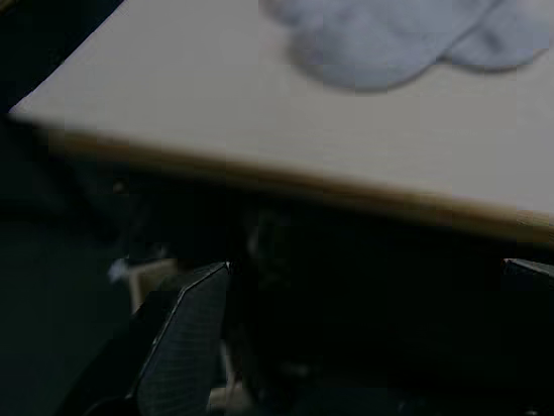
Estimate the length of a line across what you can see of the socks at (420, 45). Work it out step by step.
Actual span ~ 16.9 cm
Edge pixels: (289, 45), (549, 45)
Span in the image = 549 - 289 = 260 px
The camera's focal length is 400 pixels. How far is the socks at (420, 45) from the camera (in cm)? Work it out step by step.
Distance from the camera = focal length * actual span / span in the image = 400 * 16.9 / 260 = 26.0 cm
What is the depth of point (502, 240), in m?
0.192
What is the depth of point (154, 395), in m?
0.060
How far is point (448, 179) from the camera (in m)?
0.197
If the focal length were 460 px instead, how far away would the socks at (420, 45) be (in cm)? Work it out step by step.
Distance from the camera = focal length * actual span / span in the image = 460 * 16.9 / 260 = 29.9 cm
